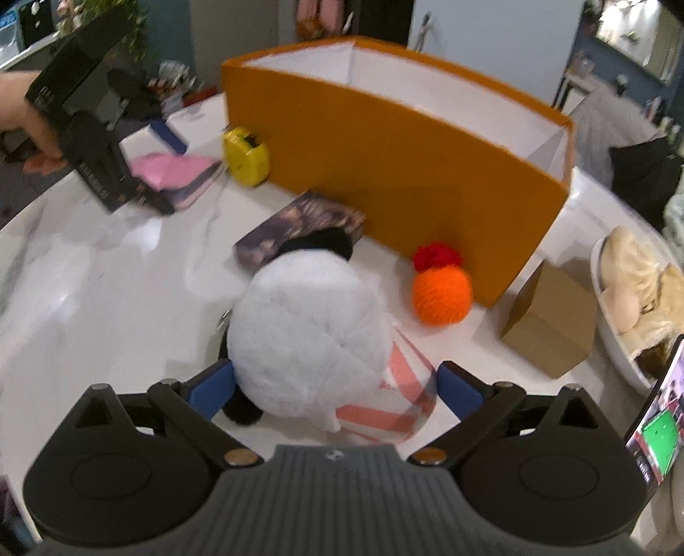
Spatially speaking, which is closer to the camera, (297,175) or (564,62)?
(297,175)

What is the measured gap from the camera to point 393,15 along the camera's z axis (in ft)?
7.443

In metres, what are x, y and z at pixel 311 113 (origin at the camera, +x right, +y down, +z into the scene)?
(-0.018, -0.127, 0.208)

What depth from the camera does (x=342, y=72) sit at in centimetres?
36.2

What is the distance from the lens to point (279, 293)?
12.6 centimetres

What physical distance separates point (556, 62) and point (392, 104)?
1.748m

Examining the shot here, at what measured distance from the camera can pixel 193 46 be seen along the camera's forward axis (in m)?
1.531

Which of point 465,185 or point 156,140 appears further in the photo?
point 156,140

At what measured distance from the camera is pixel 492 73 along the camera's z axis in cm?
131.9

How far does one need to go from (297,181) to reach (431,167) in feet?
0.421

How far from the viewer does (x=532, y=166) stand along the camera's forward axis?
0.139m

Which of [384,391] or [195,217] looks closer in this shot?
[384,391]

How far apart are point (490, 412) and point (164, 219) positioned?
11.56 inches

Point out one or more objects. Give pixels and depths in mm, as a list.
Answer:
- plush toy (307,338): 116 mm
- knitted orange ball (441,295): 188 mm
- pink-and-white striped cloth (397,397): 111 mm
- plain brown cardboard box (552,317): 172 mm

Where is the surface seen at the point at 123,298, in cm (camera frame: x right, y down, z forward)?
(-16.7, 0.8, 21.1)

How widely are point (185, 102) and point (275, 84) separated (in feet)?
5.950

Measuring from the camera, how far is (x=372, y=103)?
0.575 feet

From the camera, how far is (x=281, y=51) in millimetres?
265
